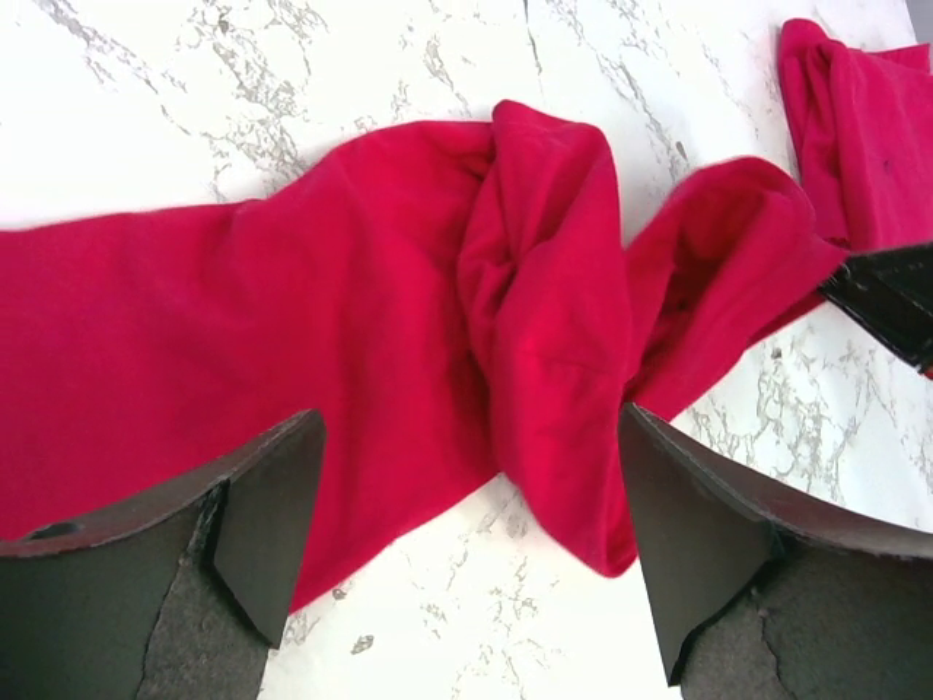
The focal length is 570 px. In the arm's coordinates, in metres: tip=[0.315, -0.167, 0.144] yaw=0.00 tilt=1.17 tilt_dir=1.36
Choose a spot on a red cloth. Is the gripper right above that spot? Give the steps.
Red cloth: pixel (439, 292)
Spot straight below the gripper: (351, 454)
Offset right in the image ≈ 0.038 m
Offset up in the image ≈ 0.080 m
Image right, in the arm's axes = (cos(yaw), sin(yaw)) = (cos(0.00), sin(0.00)) = (1.000, 0.000)
Image up, in the arm's axes = (-sin(yaw), cos(yaw)) = (0.000, 1.000)
Move = offset right × image right + offset up × image up = 0.038 × (1.000, 0.000) + 0.080 × (0.000, 1.000) = (0.038, 0.080) m
Target = tip + move = (0.315, -0.167) + (0.038, 0.080) = (0.353, -0.087) m
Length of the move = √(0.038² + 0.080²) = 0.089 m
Lined up (within 0.02 m)? 0.089 ≥ 0.02, so no
